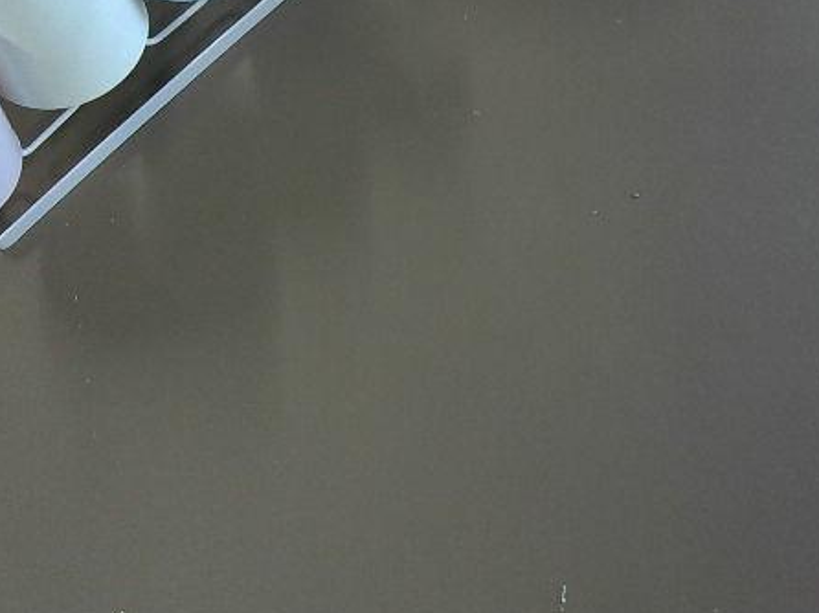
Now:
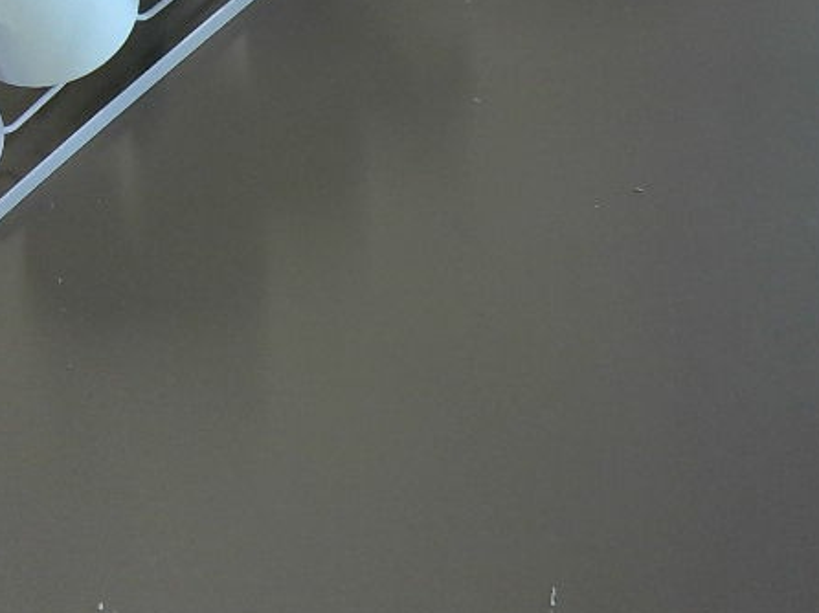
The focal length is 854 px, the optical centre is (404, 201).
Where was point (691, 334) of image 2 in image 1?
[690, 334]
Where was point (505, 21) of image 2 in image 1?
[501, 36]
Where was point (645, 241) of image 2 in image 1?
[642, 244]
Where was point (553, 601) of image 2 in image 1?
[563, 599]
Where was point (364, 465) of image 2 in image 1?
[375, 470]
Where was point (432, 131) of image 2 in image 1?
[433, 143]
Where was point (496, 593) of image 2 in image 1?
[507, 593]
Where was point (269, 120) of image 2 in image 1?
[274, 137]
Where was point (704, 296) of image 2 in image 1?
[701, 296]
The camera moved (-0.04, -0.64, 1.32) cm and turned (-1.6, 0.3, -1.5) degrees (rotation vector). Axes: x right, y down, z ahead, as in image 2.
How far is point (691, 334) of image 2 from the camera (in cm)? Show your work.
In image 1: (690, 334)
Lens distortion: small
Corrected for the turn = (690, 334) rotated by (1.6, -0.3, 1.5) degrees = (681, 317)
Disparity in y = 317 − 334 = -17 px
Pixels from centre = 317 − 201 = 116 px
Depth = (focal length × move down − pixels from centre × move ahead) ÷ disparity = (854 × (-0.64) − 116 × 1.32) ÷ (-17) = (-546.56 − 153.12) ÷ (-17) = -699.68 ÷ (-17) = 41.2 cm
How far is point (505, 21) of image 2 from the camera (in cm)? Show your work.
In image 1: (501, 36)
Lens distortion: small
Corrected for the turn = (501, 36) rotated by (1.6, -0.3, 1.5) degrees = (502, 14)
Disparity in y = 14 − 21 = -7 px, too small to triangulate
Depth by eye ≈ 43.2 cm
